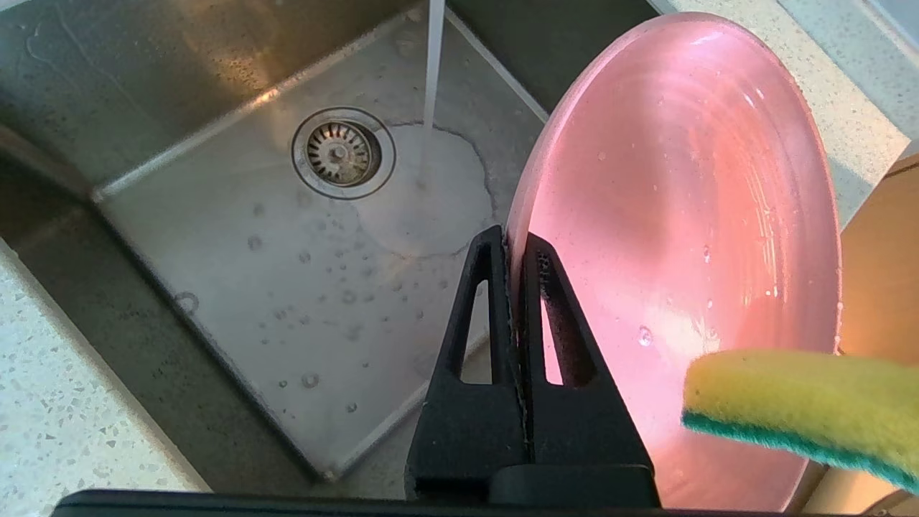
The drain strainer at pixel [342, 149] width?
~4.6 in
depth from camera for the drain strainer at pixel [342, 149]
~21.7 in
